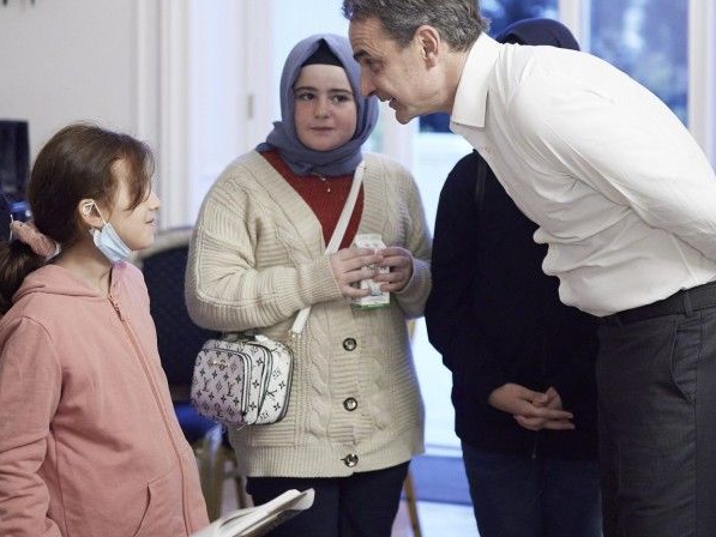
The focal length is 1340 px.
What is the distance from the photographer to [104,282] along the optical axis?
2.39m

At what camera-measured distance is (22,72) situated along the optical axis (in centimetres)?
548

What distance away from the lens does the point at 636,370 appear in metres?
2.21

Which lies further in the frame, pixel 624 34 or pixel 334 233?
pixel 624 34

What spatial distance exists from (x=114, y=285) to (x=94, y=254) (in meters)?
0.07

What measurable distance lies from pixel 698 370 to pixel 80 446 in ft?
3.39

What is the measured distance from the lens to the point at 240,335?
8.91 ft

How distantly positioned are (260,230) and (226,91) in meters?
2.78

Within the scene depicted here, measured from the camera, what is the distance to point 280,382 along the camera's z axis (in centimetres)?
265

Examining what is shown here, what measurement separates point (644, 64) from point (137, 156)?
2.97m

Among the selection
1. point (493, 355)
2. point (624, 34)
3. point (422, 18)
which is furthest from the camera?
point (624, 34)

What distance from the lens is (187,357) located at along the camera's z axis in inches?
173

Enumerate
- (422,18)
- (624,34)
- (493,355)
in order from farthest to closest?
(624,34) → (493,355) → (422,18)

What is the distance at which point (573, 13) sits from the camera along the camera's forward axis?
495cm

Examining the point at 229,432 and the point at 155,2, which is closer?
the point at 229,432

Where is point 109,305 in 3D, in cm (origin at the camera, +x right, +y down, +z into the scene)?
(-44, 6, 237)

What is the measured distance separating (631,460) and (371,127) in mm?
940

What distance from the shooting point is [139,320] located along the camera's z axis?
95.7 inches

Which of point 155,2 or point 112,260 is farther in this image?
point 155,2

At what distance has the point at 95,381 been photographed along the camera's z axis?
2274 millimetres

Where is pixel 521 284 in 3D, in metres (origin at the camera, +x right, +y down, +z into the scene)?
(0.31, 0.03, 2.59)

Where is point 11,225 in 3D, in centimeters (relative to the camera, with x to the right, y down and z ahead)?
(-68, -8, 262)

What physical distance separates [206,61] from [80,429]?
10.5 feet
